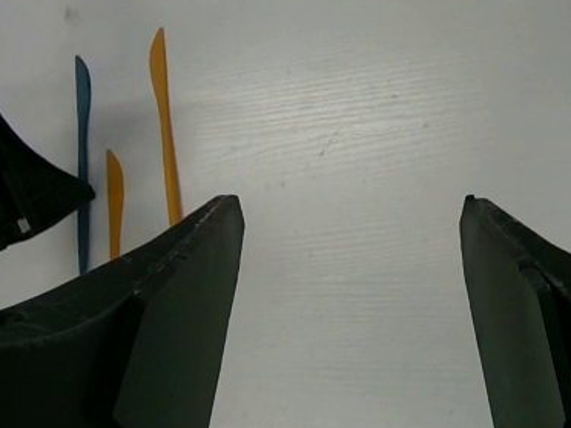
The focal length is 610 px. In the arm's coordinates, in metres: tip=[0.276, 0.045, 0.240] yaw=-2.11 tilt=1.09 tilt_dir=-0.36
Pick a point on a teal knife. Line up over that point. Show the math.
Teal knife: at (82, 158)
Spot straight below the gripper: (483, 233)
Offset right in the picture ~ -0.315 m
Offset up in the picture ~ 0.065 m
Picture right, in the arm's axes = (cos(yaw), sin(yaw)) = (cos(-2.11), sin(-2.11)) = (-0.513, -0.858)
Picture up, in the arm's axes = (-sin(yaw), cos(yaw)) = (0.858, -0.513)
Move = offset right * picture right + offset up * picture up = -0.315 * (-0.513, -0.858) + 0.065 * (0.858, -0.513) = (0.217, 0.237) m
Target = tip + move = (0.276, 0.045) + (0.217, 0.237) = (0.493, 0.282) m
Distance to move = sqrt(0.217**2 + 0.237**2) = 0.321 m
Lined up before the move (within 0.02 m)? 0.321 >= 0.02, so no
